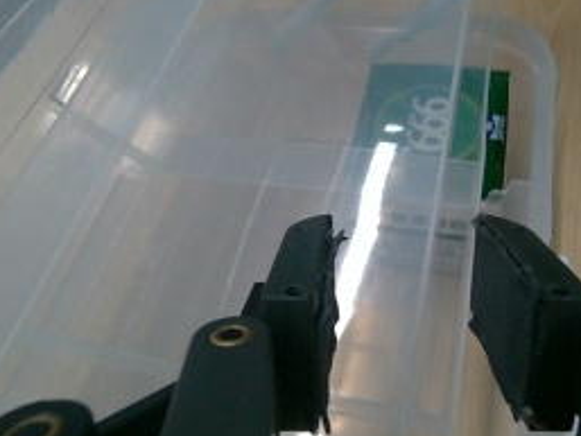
* **distance from camera to pixel (145, 127):** 0.410 metres.
* **nearest to cam (pixel (378, 337)|pixel (41, 150)):** Pixel (378, 337).
* **pixel (191, 236)–pixel (559, 206) distance:** 0.238 metres.
* **pixel (378, 337)–pixel (145, 127) distance:** 0.256 metres.
* **depth to pixel (197, 306):** 0.311 metres.
* **pixel (191, 236) z distance from camera:** 0.341 metres.
* **lens-to-pixel (252, 238) distance:** 0.327 metres.
